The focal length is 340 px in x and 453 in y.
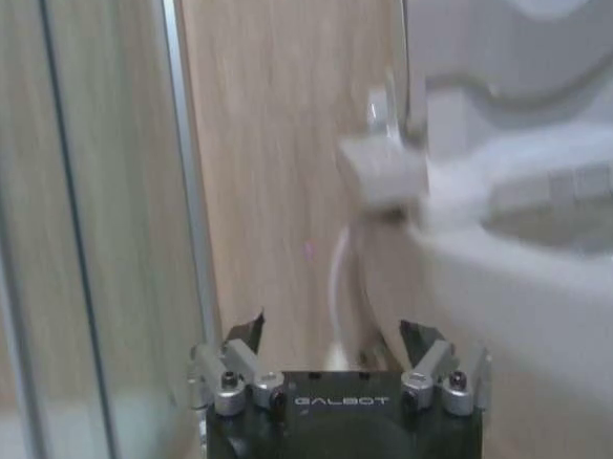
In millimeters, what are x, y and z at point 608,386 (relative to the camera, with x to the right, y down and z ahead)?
(185, 72, 199)

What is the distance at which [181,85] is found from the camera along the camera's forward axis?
0.669 meters

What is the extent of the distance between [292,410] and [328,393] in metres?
0.015

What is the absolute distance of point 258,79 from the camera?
2.278 ft

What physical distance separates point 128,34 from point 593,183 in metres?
0.674

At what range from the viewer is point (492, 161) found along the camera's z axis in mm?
423

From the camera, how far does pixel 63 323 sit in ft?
1.143

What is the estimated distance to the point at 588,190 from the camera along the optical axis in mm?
401

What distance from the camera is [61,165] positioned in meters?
0.363

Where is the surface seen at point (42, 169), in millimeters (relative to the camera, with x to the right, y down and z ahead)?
(-260, -45, 343)

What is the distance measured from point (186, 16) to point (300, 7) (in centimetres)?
23.2

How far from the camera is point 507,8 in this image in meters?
0.419

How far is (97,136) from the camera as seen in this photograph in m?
0.438

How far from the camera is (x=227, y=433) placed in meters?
0.110

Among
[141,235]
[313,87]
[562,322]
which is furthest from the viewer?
[313,87]

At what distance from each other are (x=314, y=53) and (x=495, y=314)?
545 mm

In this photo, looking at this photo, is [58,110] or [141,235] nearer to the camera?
[58,110]

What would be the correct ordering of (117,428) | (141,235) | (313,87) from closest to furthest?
(117,428)
(141,235)
(313,87)

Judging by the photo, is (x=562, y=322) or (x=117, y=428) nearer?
(x=562, y=322)

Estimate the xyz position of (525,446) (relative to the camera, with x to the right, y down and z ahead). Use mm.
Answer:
(180, 135, 270)

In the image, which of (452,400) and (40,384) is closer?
(452,400)

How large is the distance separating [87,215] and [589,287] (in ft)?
1.592

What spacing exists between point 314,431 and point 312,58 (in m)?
0.659
